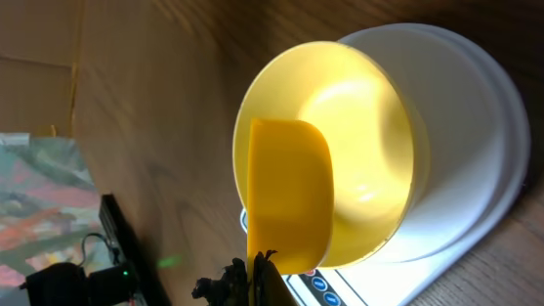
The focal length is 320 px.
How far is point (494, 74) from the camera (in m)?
0.151
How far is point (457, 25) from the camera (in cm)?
18.3
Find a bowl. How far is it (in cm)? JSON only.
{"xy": [323, 87], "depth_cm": 19.3}
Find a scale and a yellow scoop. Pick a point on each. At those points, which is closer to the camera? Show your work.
Scale: pixel (455, 84), depth ~ 15.2 cm
Yellow scoop: pixel (290, 172), depth ~ 11.6 cm
Compare the depths: 11.6 < 15.2
Closer: yellow scoop
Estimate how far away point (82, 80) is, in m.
0.783
